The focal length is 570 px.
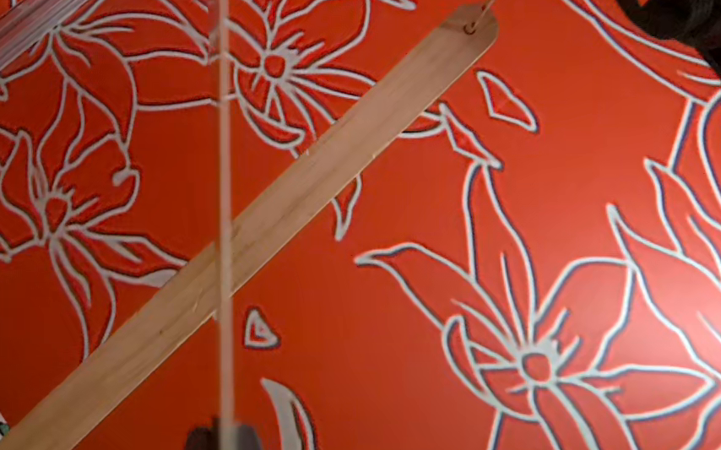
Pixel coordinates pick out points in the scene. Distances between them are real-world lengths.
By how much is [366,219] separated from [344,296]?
8.2 centimetres

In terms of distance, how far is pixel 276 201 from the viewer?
0.294 metres

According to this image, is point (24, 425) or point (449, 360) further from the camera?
point (449, 360)

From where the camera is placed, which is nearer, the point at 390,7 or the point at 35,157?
the point at 35,157

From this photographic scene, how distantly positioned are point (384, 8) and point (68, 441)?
0.563m

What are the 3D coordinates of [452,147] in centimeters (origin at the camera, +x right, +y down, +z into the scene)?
(9.6, -8.6, 67.6)

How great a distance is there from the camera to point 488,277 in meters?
0.666

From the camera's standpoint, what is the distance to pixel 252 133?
0.644 metres

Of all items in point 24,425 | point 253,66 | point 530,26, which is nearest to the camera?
point 24,425

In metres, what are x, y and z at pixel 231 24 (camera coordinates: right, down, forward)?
(-0.155, -0.229, 0.653)

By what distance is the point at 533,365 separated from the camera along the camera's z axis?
663 mm

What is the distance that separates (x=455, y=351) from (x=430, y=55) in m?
0.398

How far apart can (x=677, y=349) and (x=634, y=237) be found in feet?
0.350

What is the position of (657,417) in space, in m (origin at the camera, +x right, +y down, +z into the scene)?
(0.275, 0.168, 0.678)

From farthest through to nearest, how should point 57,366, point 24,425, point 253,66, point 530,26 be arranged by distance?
point 530,26 → point 253,66 → point 57,366 → point 24,425

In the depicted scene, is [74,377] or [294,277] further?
[294,277]

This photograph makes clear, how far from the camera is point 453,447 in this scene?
2.107ft

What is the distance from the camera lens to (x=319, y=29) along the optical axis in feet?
2.196

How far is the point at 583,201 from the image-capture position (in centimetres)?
69.2

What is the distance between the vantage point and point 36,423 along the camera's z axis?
27.4 centimetres

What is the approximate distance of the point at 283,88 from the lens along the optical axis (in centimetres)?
65.5

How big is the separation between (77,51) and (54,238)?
0.701 ft

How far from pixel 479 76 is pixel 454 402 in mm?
333
